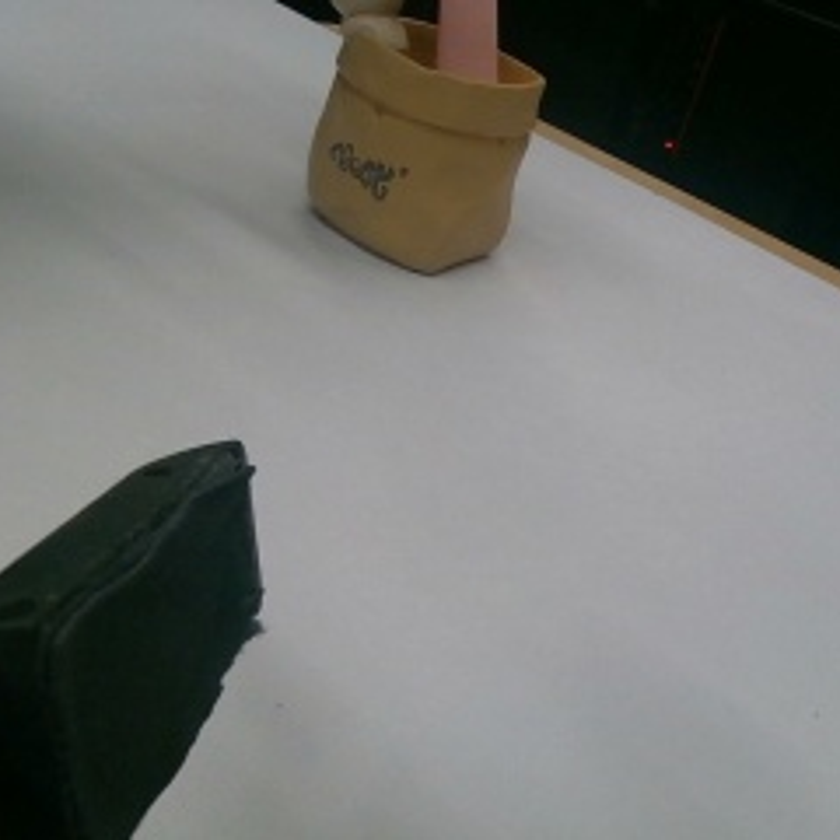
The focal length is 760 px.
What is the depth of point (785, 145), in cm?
165.0
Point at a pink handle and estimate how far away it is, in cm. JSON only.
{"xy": [467, 40], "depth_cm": 28.5}
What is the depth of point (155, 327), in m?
0.232
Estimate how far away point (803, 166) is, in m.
1.630
